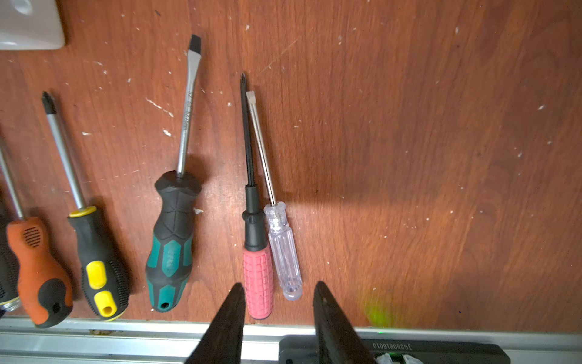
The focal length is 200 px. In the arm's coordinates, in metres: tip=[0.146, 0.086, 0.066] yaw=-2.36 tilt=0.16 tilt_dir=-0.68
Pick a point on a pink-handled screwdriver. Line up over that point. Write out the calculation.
Pink-handled screwdriver: at (258, 277)
Spot straight below the gripper: (279, 230)
Error right in the image ≈ -0.015 m
Error up in the image ≈ -0.031 m
Image right, in the arm's axes = (cos(yaw), sin(yaw)) = (cos(-2.36), sin(-2.36)) = (-0.710, -0.704)
Image up, in the arm's axes = (-sin(yaw), cos(yaw)) = (0.704, -0.710)
Move = error right · image right + error up · image up = -0.015 · (-0.710, -0.704) + (-0.031) · (0.704, -0.710) = (-0.011, 0.033) m
Goal = tip + move = (0.146, 0.086) + (-0.011, 0.033) = (0.135, 0.119) m
Length of the move = √((-0.011)² + 0.033²) = 0.035 m
Lined up before the move (within 0.02 m)? 0.035 ≥ 0.02, so no
